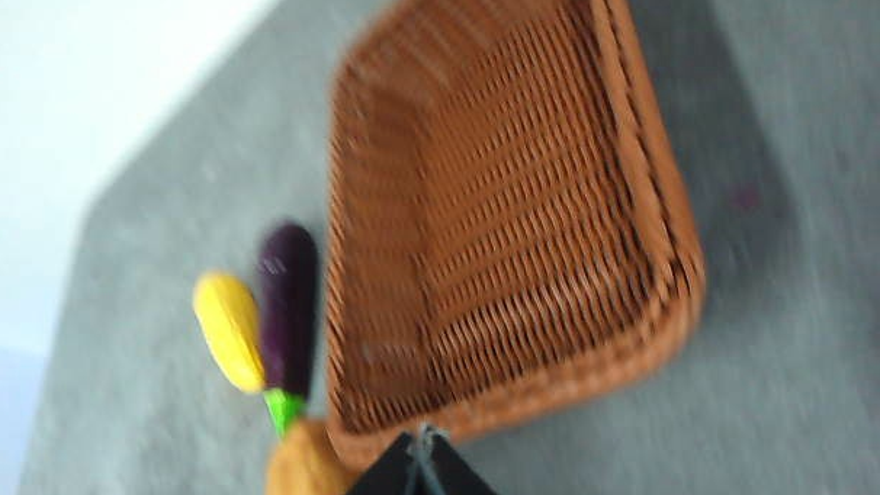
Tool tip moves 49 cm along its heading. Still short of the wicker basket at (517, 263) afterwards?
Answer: No
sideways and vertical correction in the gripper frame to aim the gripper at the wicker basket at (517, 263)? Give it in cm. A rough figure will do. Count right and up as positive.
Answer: (+5, -2)
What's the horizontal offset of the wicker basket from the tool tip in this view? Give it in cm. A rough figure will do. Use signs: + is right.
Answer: +5
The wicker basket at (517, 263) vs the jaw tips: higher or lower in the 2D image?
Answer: Higher
